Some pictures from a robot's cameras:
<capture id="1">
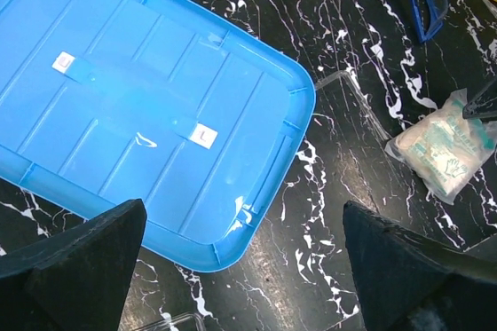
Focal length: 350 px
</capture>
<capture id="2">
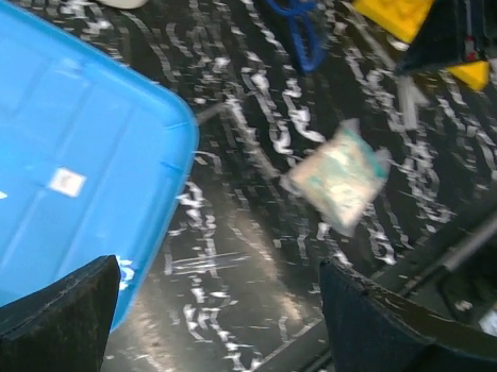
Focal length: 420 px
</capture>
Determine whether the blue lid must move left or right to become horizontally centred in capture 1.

right

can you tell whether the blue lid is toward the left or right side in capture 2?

left

